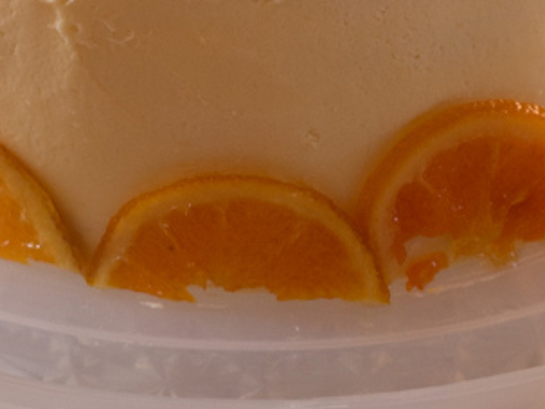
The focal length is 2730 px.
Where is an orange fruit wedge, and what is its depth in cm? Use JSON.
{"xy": [236, 242], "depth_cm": 66.1}
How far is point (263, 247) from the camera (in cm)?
66.2
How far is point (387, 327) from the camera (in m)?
0.657
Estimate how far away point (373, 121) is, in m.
0.663
